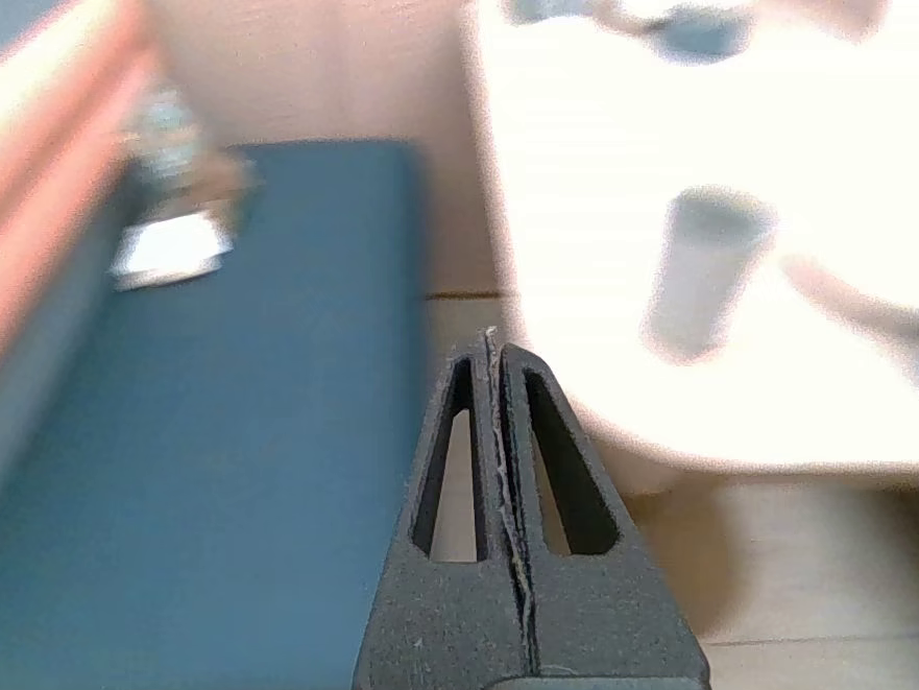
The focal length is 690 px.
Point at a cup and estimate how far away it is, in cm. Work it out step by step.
Pixel: (720, 220)
Endpoints: (657, 343), (736, 191)
Span in the image = sqrt((736 - 657)^2 + (343 - 191)^2) = 171 px
Physical span ≈ 12.8 cm
Distance from the camera = focal length * physical span / span in the image = 690 * 12.8 / 171 = 51.6 cm
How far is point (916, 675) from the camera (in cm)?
119.1
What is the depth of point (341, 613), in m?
0.691
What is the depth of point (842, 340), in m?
0.546
